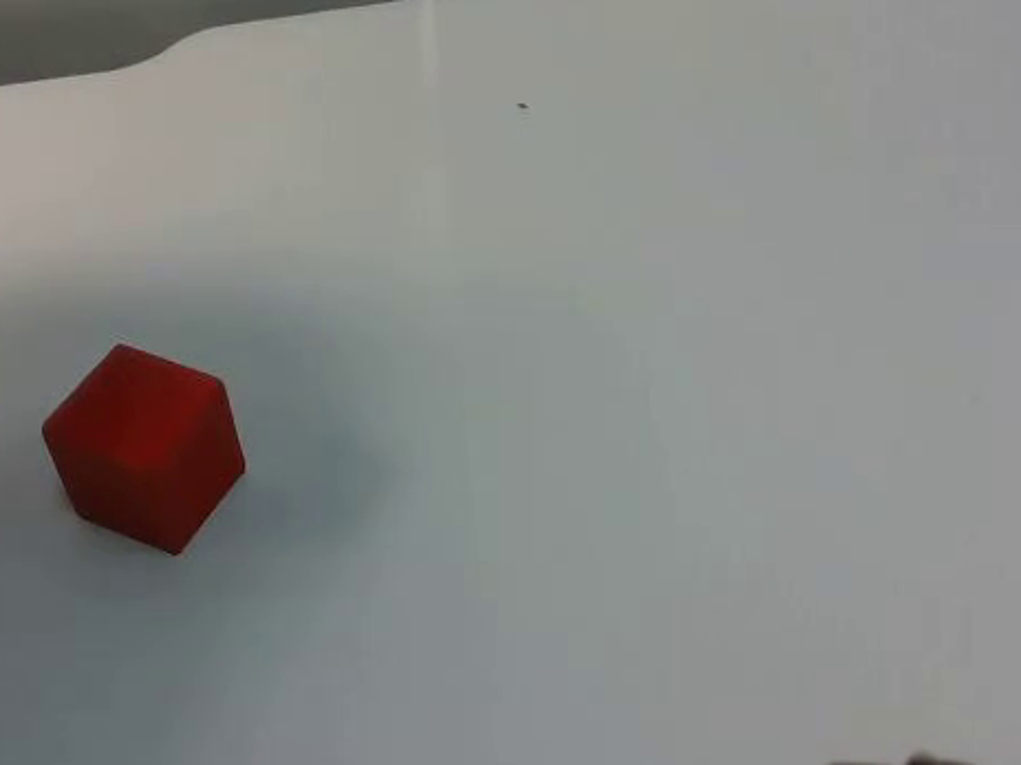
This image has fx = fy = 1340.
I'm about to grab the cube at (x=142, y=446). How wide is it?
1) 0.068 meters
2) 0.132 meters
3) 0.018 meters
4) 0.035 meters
1
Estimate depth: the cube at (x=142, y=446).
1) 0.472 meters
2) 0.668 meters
1
